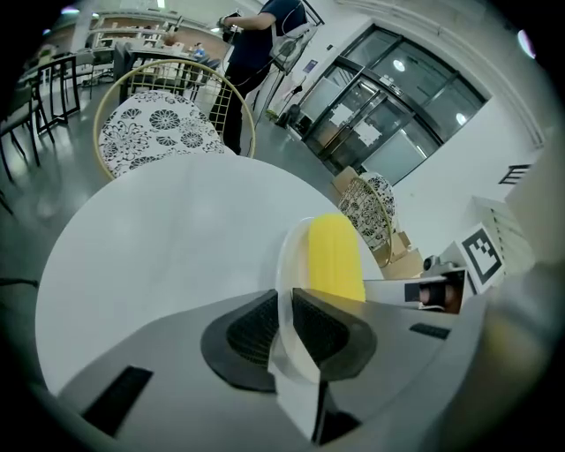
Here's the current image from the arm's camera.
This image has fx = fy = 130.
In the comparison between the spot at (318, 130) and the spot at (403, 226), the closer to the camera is the spot at (403, 226).
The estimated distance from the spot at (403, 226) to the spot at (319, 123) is 337 cm.
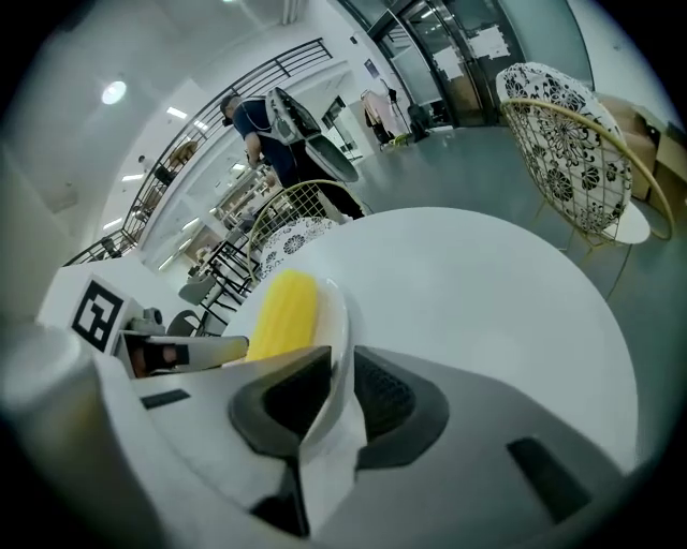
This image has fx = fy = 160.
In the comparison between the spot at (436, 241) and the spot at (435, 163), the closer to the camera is the spot at (436, 241).
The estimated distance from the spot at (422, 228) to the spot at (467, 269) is 7 cm.
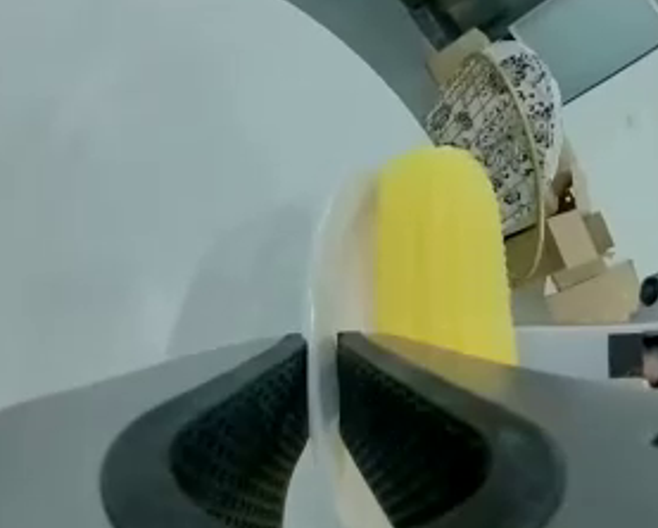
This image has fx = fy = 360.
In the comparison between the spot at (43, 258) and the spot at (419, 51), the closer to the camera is the spot at (43, 258).
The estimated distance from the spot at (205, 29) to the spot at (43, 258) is 16 cm.
